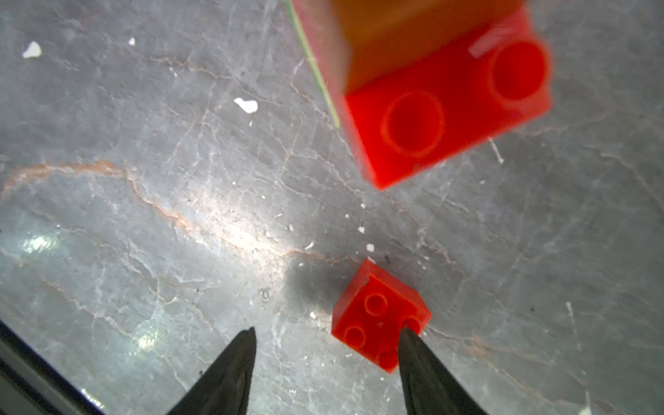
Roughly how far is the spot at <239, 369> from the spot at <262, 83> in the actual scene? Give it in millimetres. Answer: 111 millimetres
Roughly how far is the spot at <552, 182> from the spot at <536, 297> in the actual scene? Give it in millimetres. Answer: 51 millimetres
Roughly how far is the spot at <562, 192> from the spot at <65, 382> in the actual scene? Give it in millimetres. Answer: 286 millimetres
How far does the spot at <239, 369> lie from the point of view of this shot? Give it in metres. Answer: 0.080 metres
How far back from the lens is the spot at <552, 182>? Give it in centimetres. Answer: 10.9 centimetres
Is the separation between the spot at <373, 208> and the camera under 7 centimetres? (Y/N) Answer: N
